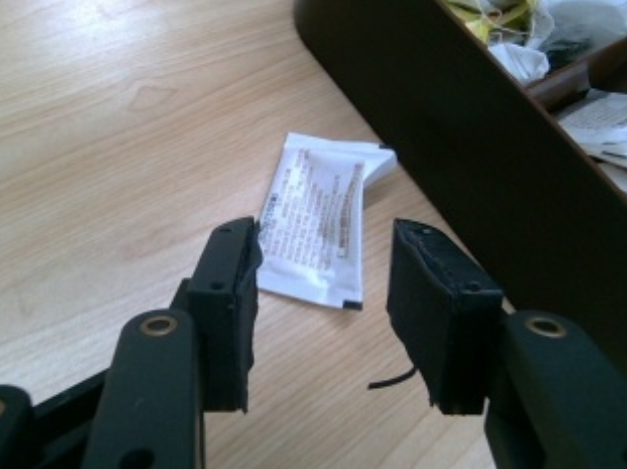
(1) Quick one: depth of the brown four-compartment tray @ (464, 162)? If something is missing from the image, reply "null".
Solution: approximately 163 millimeters
(2) Estimate, in the real 3D scene, the distance from the white printed packet @ (317, 226) to the spot at pixel (380, 363). If something is missing from the image, reply "null".
Solution: approximately 53 millimeters
(3) Looking at this photo, what's the depth of the spot at pixel (551, 248)?
Solution: approximately 151 millimeters
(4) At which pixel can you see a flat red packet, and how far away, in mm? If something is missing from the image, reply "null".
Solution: null
